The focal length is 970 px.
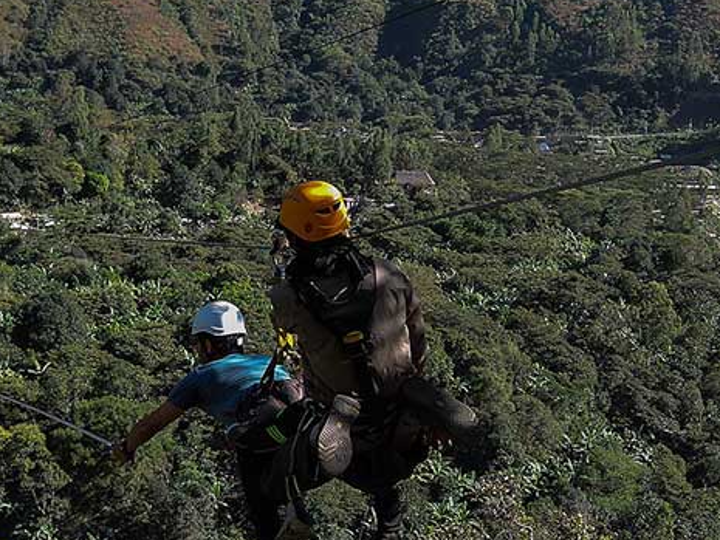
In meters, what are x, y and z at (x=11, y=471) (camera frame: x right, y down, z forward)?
(-8.27, 4.78, 22.41)

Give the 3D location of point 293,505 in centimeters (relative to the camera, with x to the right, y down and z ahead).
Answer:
(-23, 79, 330)

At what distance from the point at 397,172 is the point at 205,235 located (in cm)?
1528

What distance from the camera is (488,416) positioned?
29.1m

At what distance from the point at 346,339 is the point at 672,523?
25.2 metres

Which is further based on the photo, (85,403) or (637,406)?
(637,406)

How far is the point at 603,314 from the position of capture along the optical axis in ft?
137

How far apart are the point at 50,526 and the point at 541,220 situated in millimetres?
42204

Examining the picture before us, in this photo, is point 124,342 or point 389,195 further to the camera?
point 389,195

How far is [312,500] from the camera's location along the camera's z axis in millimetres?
22652

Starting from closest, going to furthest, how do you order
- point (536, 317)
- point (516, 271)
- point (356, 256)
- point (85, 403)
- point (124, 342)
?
point (356, 256)
point (85, 403)
point (124, 342)
point (536, 317)
point (516, 271)

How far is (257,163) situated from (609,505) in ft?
114

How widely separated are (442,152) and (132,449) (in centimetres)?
6572

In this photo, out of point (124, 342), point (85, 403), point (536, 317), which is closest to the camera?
point (85, 403)

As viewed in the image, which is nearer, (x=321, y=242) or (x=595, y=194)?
(x=321, y=242)

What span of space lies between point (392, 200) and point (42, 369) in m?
27.6

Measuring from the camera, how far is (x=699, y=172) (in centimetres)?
7055

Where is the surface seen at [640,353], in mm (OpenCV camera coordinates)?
(10780, 3206, 39146)

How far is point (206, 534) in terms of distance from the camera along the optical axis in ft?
71.1

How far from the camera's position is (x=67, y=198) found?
168 ft

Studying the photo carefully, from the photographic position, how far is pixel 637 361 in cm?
3846

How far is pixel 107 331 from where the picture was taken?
34.7 meters

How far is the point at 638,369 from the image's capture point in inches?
1492
